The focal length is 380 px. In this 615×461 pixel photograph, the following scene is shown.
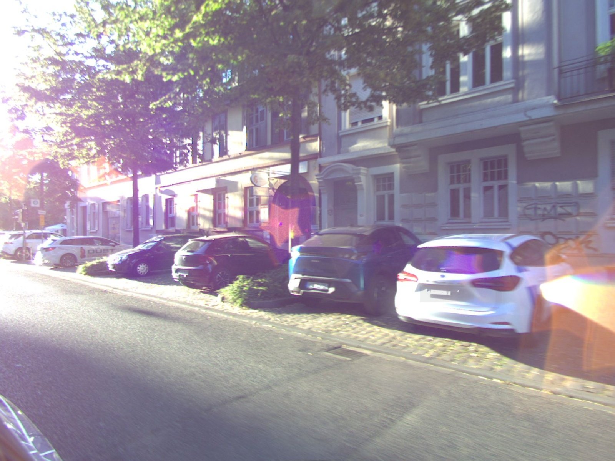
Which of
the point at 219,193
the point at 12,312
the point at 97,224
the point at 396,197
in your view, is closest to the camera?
the point at 12,312

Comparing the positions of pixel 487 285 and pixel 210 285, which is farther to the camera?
pixel 210 285

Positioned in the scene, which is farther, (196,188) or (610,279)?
(196,188)

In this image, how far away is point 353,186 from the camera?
14936 millimetres

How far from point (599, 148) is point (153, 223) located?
2401cm

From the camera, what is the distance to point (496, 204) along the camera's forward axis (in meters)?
11.2

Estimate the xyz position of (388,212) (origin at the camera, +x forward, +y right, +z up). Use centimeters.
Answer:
(1368, 291, 64)

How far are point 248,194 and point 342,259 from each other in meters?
13.1

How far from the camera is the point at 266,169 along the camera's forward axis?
17.8m

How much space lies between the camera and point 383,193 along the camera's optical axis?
13788mm

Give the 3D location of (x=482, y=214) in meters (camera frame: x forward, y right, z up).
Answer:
(11.35, 5.27, 0.47)

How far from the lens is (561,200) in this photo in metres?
9.74

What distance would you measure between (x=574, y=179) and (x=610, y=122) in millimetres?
1492

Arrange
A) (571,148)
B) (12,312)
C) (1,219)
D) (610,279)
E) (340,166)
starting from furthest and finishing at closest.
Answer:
(1,219), (340,166), (571,148), (610,279), (12,312)

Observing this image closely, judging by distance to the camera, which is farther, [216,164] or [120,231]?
[120,231]

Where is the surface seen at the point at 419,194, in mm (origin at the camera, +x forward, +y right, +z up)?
(12589, 3707, 1170)

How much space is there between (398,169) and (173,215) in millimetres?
16053

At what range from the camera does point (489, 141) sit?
36.2 feet

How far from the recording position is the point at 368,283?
668cm

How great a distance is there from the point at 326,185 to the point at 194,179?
1015 cm

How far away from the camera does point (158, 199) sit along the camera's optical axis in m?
25.3

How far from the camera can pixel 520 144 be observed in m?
10.5

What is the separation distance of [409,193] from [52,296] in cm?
1082
